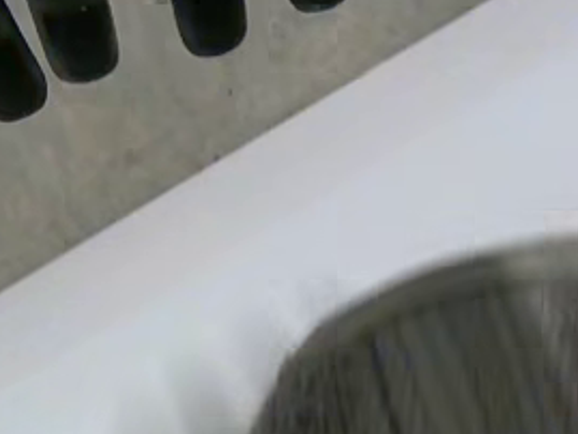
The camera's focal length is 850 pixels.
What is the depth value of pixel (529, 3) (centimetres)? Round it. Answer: 53 centimetres.
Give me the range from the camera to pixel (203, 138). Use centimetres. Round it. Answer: 56 centimetres.
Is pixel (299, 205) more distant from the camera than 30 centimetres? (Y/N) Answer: Y.
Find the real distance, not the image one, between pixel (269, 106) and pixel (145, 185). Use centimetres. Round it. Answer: 10 centimetres.
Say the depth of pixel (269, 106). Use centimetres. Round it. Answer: 56 centimetres.
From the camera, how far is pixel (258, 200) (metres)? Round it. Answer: 0.46 metres.
